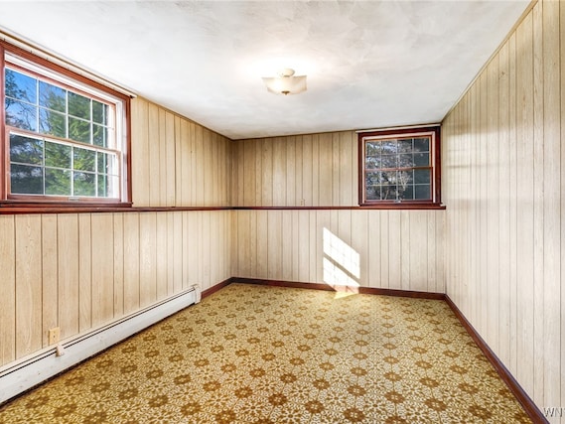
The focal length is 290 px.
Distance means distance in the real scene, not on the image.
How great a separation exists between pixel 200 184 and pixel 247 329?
221 centimetres

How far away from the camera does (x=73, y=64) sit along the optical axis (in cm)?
242

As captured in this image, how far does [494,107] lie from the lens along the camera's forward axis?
2270 millimetres

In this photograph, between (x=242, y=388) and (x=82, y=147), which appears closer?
(x=242, y=388)

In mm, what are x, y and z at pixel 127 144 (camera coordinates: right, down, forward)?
(-1621, -706, 3015)

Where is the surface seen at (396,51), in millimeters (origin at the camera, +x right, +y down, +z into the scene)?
(889, -1250, 2228)

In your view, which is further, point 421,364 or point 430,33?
point 421,364

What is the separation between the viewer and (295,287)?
474 centimetres

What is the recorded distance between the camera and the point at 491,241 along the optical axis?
238cm

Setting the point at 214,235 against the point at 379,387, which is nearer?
the point at 379,387

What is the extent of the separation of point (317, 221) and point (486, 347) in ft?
8.79

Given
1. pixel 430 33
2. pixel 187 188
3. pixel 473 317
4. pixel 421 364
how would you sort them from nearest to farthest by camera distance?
pixel 430 33 < pixel 421 364 < pixel 473 317 < pixel 187 188

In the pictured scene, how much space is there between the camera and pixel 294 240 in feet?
15.6

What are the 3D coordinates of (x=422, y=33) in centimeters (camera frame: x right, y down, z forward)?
(97, -124, 199)

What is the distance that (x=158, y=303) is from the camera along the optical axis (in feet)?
11.0

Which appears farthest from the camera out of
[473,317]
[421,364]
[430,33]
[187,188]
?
[187,188]

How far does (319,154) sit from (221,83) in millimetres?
2218

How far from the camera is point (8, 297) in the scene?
203 centimetres

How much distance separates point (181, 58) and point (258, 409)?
2.66 metres

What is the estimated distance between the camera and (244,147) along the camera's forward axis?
16.7 ft

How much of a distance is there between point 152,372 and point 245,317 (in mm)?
1298

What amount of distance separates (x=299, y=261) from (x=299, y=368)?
97.3 inches

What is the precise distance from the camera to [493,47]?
216 centimetres
